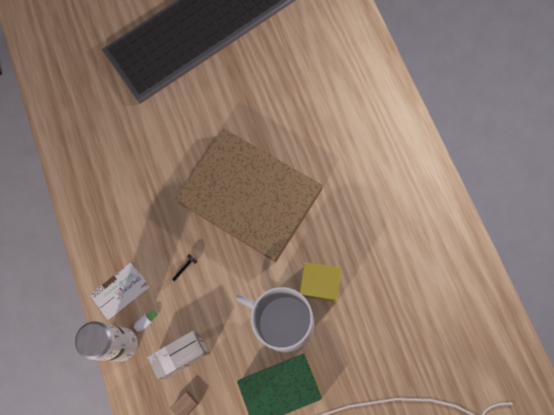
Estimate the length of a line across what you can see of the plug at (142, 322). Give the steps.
True span: about 4.1 cm
Endpoints: (136, 329), (154, 311)
Apparent span = sqrt((154 - 136)^2 + (329 - 311)^2) = 25 px
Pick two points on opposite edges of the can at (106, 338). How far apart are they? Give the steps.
True span: about 5.2 cm
Endpoints: (105, 360), (107, 323)
Apparent span = sqrt((107 - 105)^2 + (360 - 323)^2) = 37 px
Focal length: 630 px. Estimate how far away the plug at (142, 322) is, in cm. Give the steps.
Distance = focal length * true span / apparent span = 630 * 4.1 / 25 = 103.3 cm
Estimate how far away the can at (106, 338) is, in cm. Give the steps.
Distance = focal length * true span / apparent span = 630 * 5.2 / 37 = 88.5 cm
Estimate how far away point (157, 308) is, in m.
1.022
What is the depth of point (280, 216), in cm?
101.6
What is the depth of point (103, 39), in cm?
116.0
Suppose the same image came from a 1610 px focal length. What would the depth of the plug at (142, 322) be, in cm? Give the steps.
Distance = focal length * true span / apparent span = 1610 * 4.1 / 25 = 264.0 cm
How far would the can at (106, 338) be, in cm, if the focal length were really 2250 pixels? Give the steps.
Distance = focal length * true span / apparent span = 2250 * 5.2 / 37 = 316.2 cm
